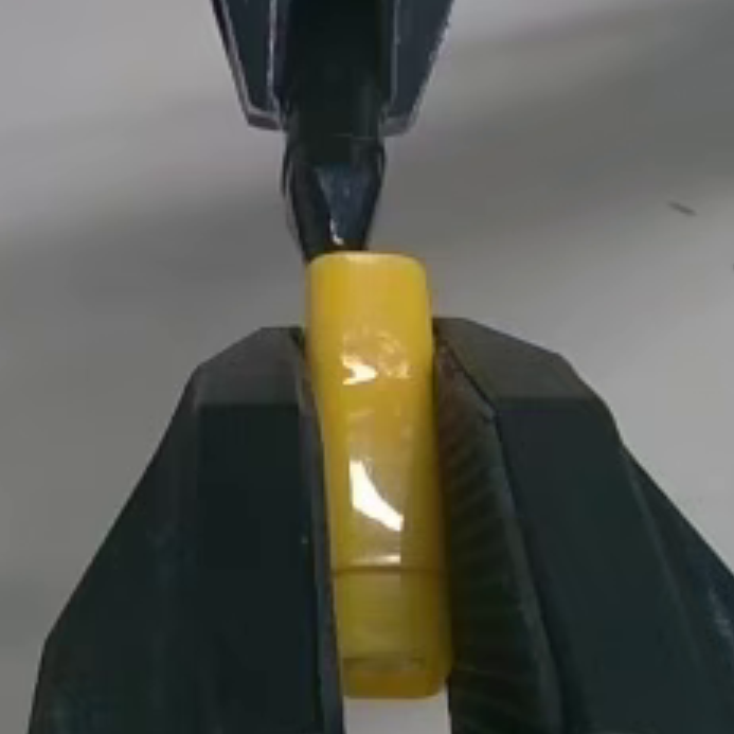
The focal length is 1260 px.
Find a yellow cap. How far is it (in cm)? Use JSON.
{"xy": [363, 297], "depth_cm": 9.4}
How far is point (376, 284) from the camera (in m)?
0.094
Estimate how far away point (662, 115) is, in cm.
28.2
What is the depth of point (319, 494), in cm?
7.3
